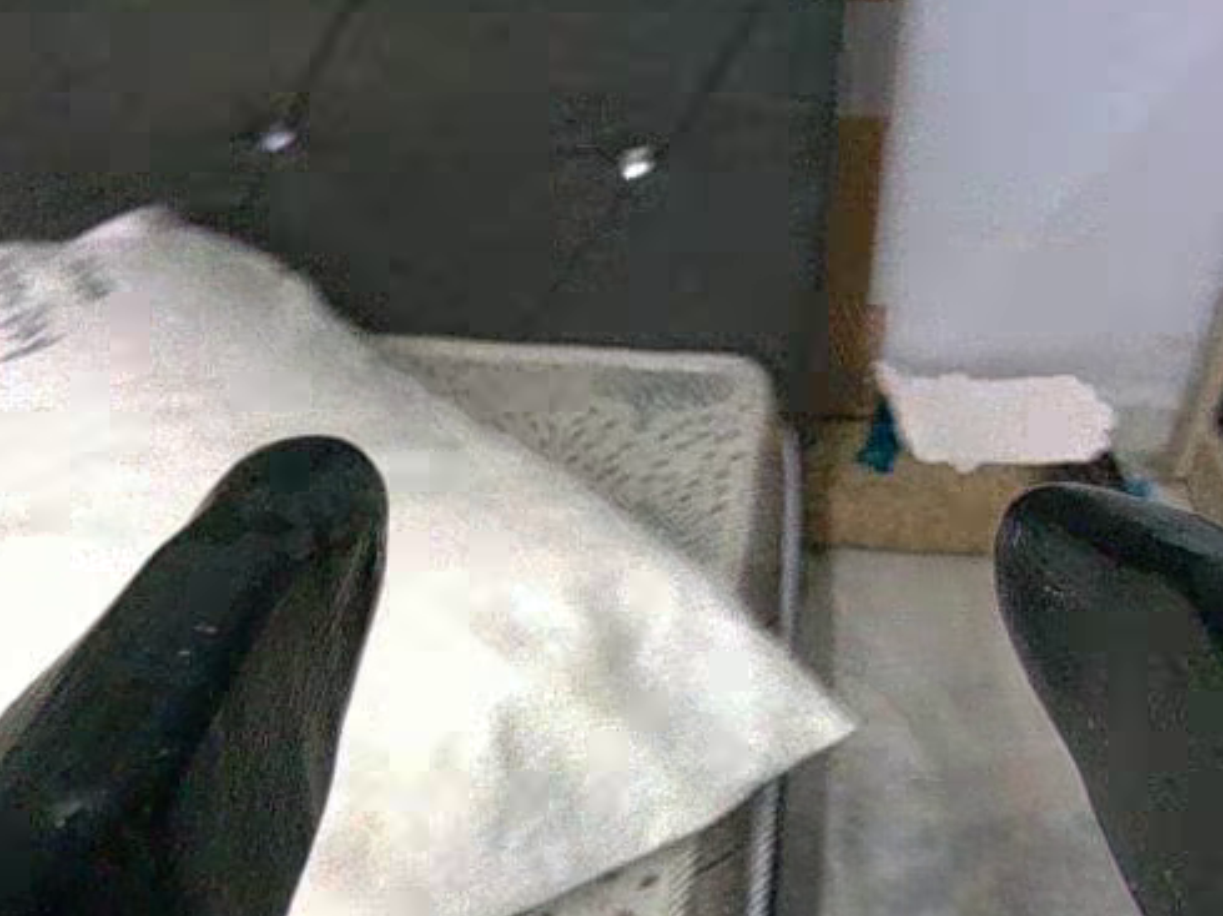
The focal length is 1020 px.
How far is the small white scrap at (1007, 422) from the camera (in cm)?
112.8
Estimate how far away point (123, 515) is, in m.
0.434
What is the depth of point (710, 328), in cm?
80.5
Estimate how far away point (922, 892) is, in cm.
86.0
